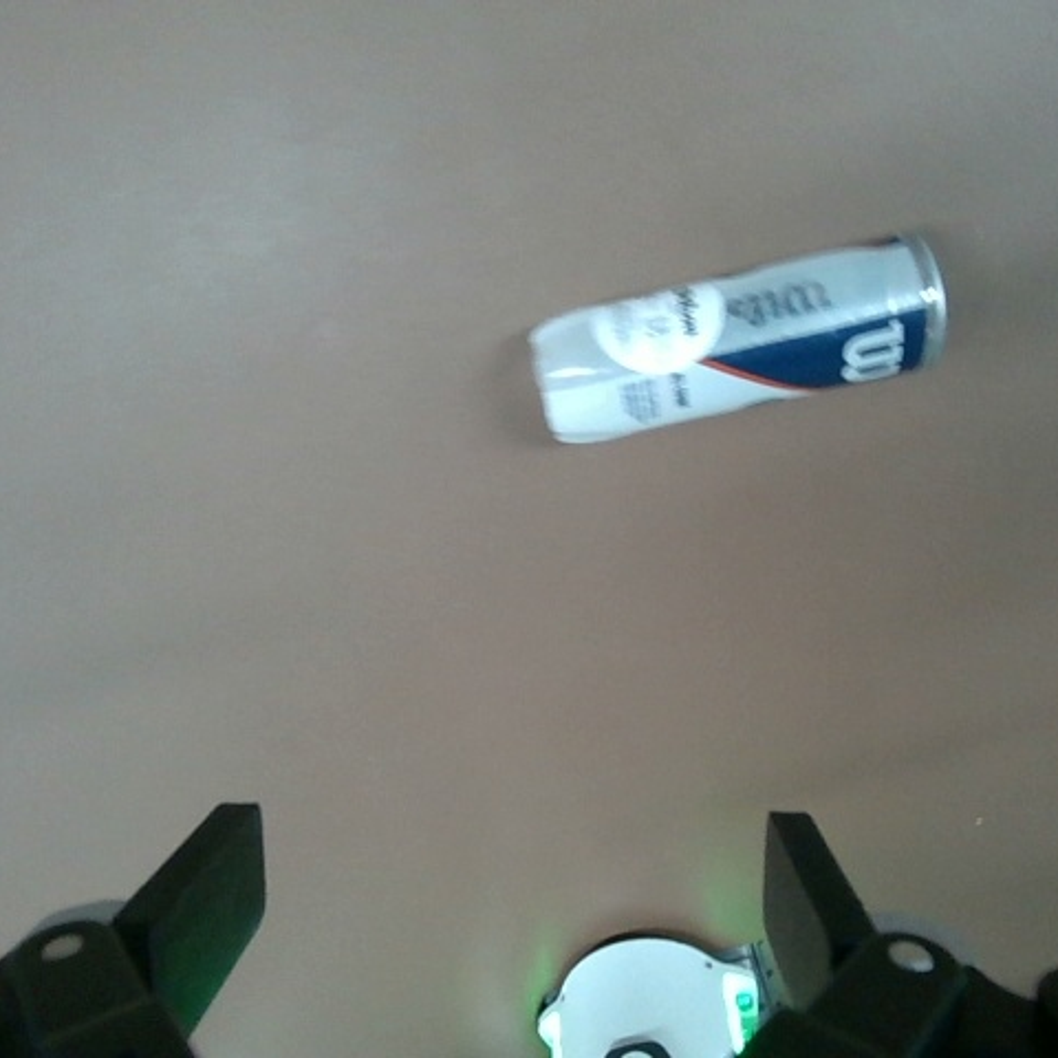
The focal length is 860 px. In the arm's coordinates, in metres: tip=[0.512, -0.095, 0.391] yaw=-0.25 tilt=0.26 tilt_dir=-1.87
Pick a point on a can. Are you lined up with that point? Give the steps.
Can: pixel (854, 314)
Where the gripper would land: (559, 423)
Error right in the picture: about 0.157 m
Error up in the picture: about 0.072 m
Picture right, in the arm's axes = (cos(yaw), sin(yaw)) = (cos(-0.25), sin(-0.25)) = (0.969, -0.247)
Picture up, in the arm's axes = (-sin(yaw), cos(yaw)) = (0.247, 0.969)
Move = error right * picture right + error up * picture up = 0.157 * (0.969, -0.247) + 0.072 * (0.247, 0.969) = (0.170, 0.031) m
New position = tip + move = (0.512, -0.095) + (0.170, 0.031) = (0.682, -0.064) m
Distance to move = sqrt(0.170^2 + 0.031^2) = 0.173 m
Lined up (within 0.02 m)? 0.173 >= 0.02, so no
